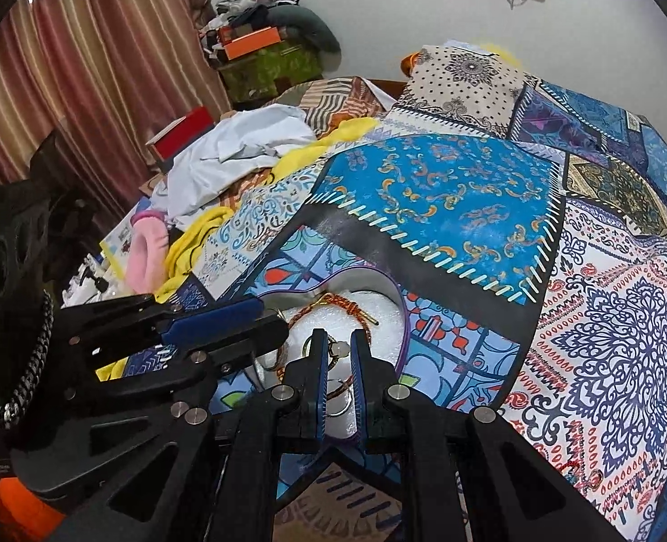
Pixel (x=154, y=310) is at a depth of 12.6 centimeters.
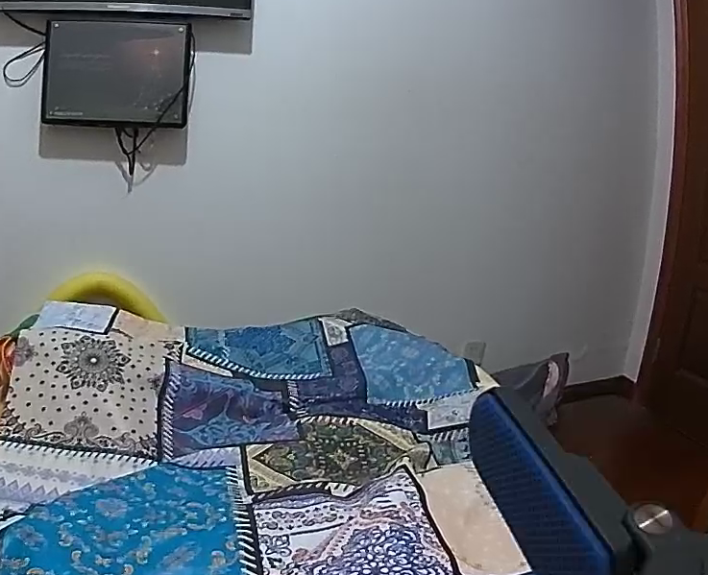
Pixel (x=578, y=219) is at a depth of 211.8 centimeters.
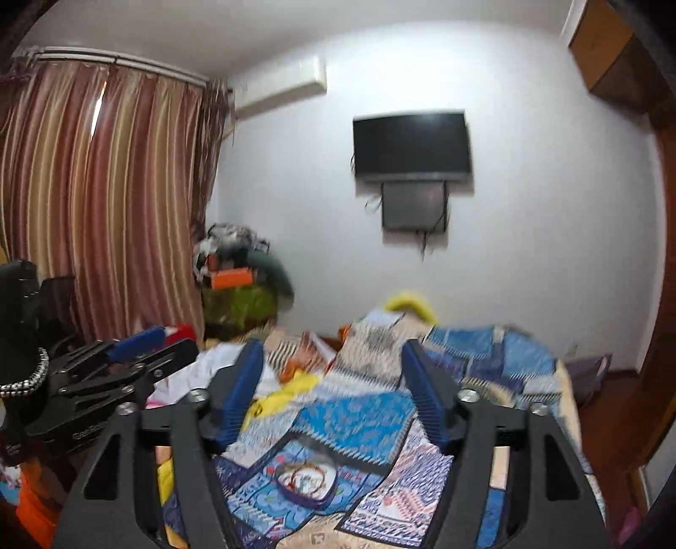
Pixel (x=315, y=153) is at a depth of 173.4 centimeters.
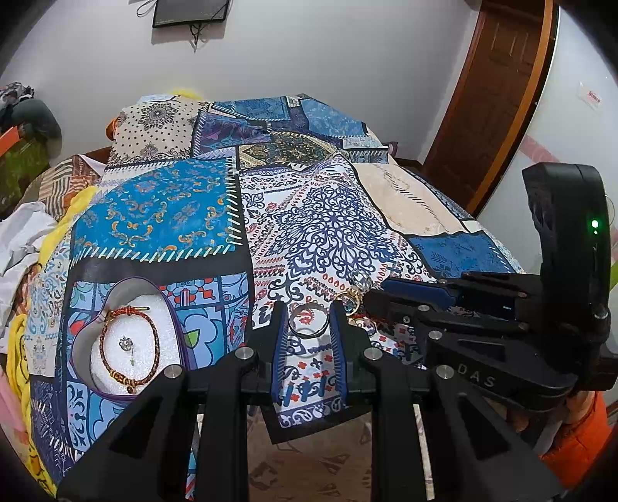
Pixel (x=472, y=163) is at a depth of 147.1 centimeters.
